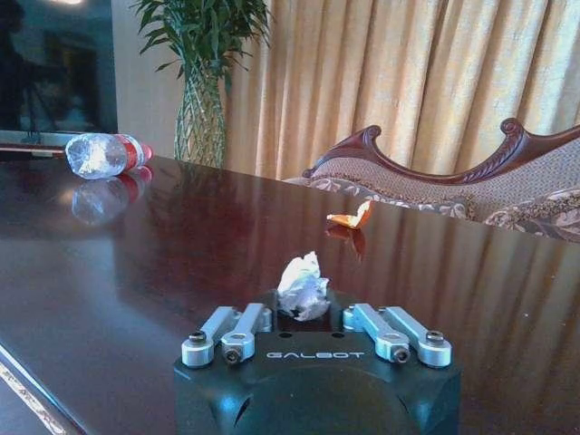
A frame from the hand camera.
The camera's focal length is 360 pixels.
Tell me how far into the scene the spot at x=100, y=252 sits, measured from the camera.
Approximately 28.6 cm.
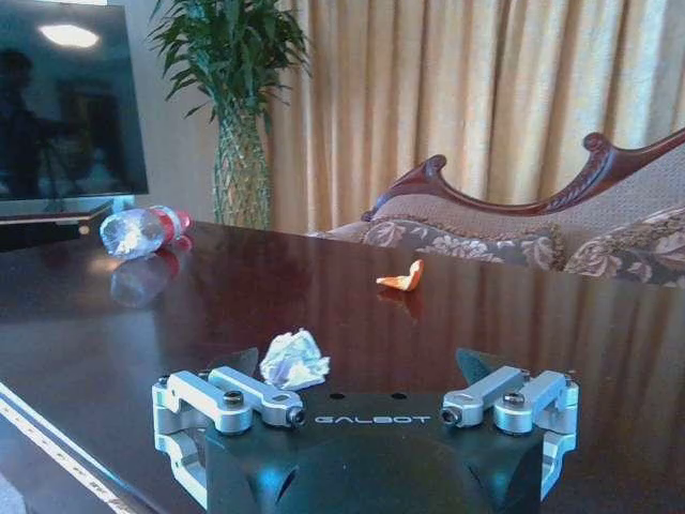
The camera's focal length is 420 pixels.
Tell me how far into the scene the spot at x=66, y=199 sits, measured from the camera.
Approximately 220.3 cm.
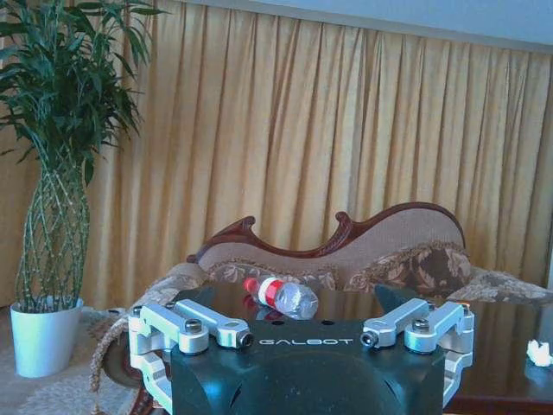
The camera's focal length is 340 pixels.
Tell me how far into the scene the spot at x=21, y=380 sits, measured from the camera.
Approximately 168.9 cm.
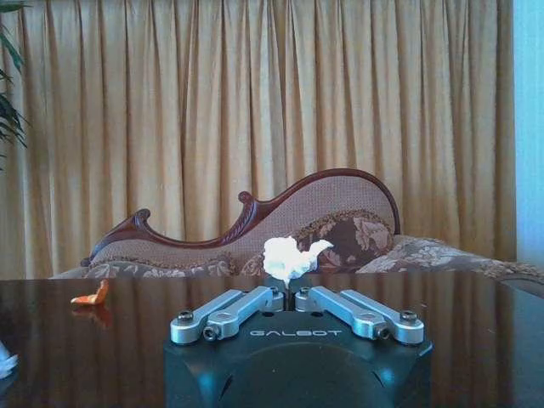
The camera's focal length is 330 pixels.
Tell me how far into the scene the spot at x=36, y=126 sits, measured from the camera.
Approximately 231.1 cm.
